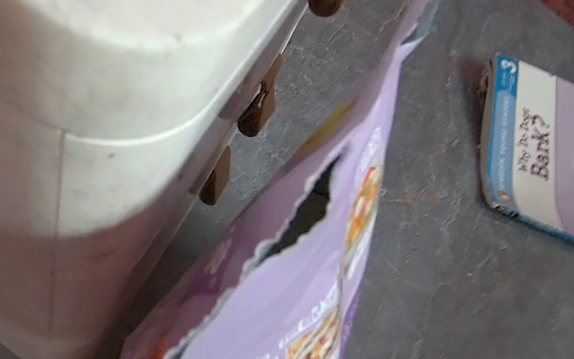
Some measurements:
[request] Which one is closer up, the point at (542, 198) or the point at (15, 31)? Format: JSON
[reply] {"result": "point at (15, 31)"}
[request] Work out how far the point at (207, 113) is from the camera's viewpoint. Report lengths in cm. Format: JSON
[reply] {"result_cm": 9.4}
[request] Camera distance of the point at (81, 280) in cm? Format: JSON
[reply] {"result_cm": 13.5}
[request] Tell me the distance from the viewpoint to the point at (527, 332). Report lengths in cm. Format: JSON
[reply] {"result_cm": 41.2}
